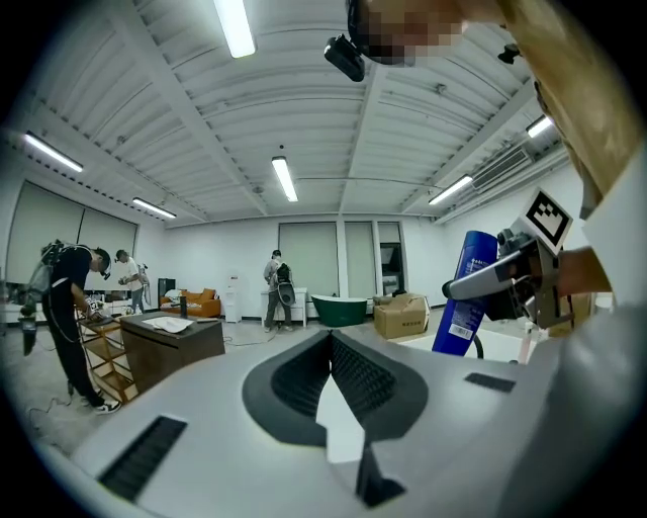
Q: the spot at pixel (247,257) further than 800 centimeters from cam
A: No.
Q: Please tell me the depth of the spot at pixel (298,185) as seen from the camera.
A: 279 centimeters.
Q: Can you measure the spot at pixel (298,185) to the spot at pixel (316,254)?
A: 171 centimeters or so.
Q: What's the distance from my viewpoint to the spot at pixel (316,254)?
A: 382 centimeters, roughly.
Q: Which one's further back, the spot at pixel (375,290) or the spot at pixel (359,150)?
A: It would be the spot at pixel (375,290).
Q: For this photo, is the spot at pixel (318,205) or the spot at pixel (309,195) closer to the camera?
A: the spot at pixel (309,195)
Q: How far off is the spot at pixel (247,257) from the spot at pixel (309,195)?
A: Estimated: 219 centimeters.
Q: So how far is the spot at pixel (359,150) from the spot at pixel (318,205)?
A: Straight line: 201 centimeters.
